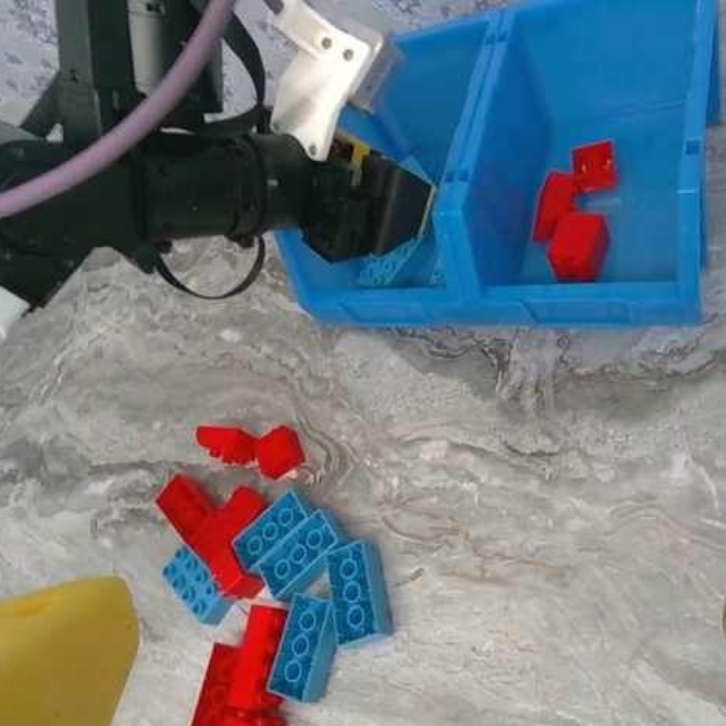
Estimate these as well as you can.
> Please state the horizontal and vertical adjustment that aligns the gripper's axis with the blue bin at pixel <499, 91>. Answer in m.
Right by 0.056 meters, up by 0.070 meters.
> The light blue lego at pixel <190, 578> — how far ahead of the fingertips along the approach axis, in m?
Roughly 0.287 meters.
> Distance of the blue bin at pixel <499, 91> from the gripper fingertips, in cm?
Roughly 42.4 centimeters.
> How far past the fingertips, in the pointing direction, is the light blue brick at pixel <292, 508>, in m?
Roughly 0.306 meters.
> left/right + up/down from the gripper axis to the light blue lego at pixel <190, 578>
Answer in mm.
Left by 183 millimeters, down by 275 millimeters.
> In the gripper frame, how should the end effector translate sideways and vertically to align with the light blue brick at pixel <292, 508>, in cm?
Left by 10.1 centimeters, down by 22.2 centimeters.
